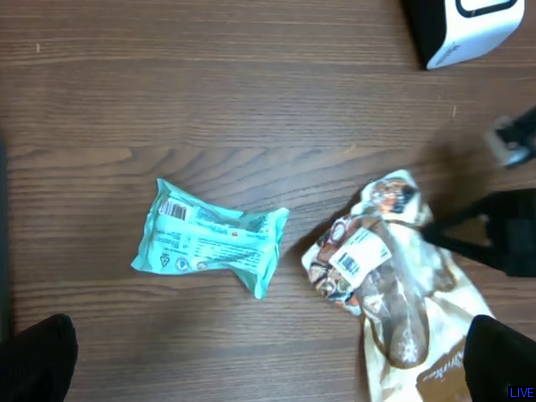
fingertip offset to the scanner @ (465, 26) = right 0.190 metres, up 0.072 metres, forward 0.318 metres
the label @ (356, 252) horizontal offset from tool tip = right 0.088 metres
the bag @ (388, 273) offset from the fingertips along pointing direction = 0.231 metres
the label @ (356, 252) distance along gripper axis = 0.230 metres
